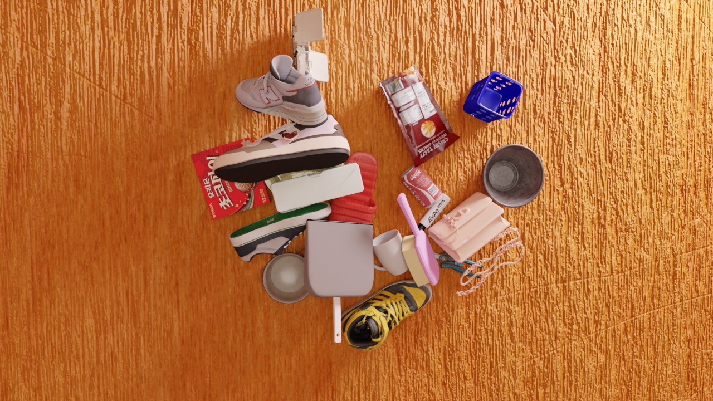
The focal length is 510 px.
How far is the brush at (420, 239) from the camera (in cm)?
115.3
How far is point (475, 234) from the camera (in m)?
1.146
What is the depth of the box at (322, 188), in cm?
112.1
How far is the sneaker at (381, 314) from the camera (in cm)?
115.9
